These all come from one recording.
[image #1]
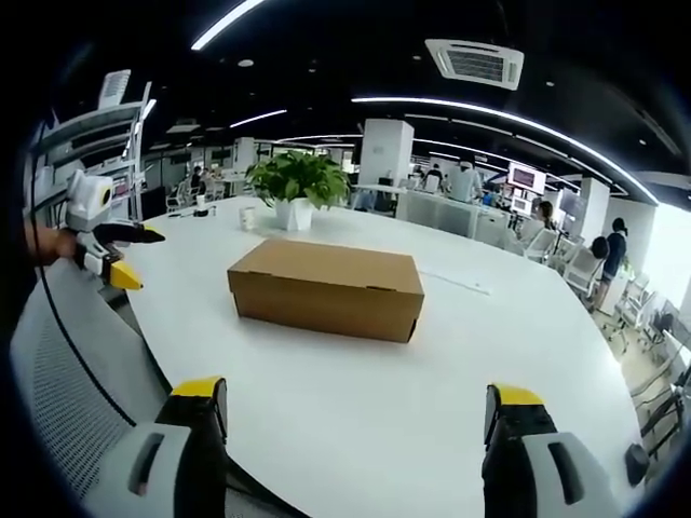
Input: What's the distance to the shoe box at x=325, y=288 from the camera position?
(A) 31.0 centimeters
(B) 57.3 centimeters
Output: A
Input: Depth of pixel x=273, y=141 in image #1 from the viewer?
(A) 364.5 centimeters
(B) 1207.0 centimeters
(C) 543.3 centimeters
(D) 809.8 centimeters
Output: C
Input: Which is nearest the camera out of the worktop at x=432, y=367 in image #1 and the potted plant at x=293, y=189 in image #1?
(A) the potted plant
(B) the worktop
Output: B
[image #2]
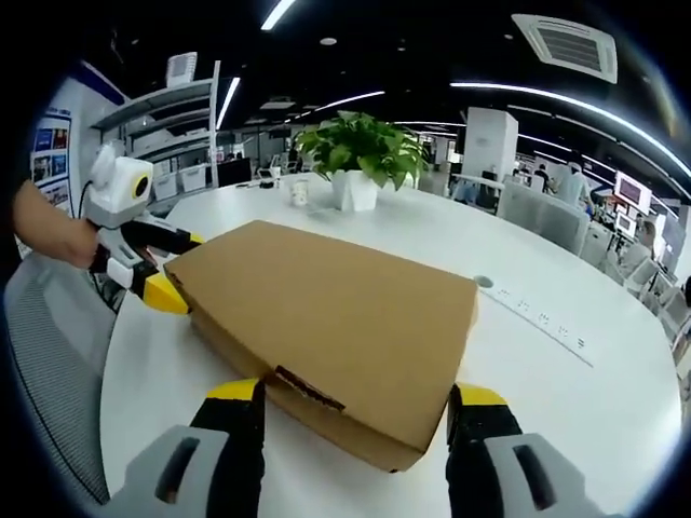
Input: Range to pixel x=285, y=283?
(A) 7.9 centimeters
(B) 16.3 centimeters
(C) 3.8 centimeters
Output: B
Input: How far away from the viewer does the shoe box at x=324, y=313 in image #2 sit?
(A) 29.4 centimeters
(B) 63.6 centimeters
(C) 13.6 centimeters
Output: C
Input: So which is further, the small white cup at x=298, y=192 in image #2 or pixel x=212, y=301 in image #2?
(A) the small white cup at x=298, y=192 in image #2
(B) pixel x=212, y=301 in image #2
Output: A
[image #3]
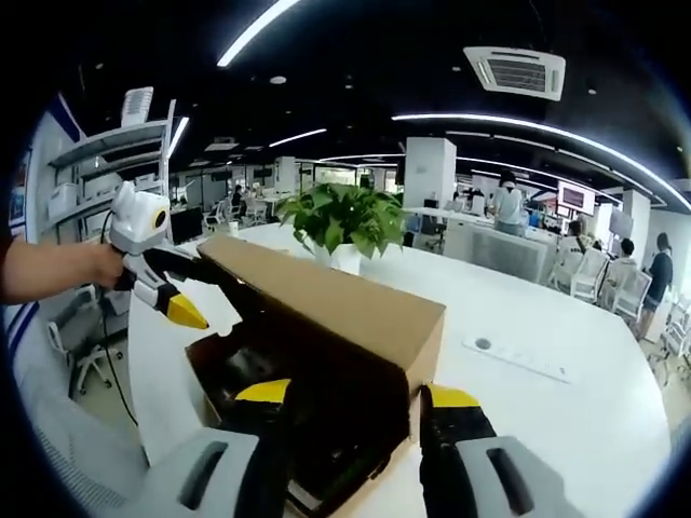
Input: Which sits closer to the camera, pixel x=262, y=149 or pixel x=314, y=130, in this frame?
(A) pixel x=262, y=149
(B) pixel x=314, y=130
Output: B
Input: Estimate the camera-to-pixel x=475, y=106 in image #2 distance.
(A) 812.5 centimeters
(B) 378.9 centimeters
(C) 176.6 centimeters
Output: B
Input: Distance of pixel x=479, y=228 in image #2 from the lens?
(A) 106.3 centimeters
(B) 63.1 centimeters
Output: B
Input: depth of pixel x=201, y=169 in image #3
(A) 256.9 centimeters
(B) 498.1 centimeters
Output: B
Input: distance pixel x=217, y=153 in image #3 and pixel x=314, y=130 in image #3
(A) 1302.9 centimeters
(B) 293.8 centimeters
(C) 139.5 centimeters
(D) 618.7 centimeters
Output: B
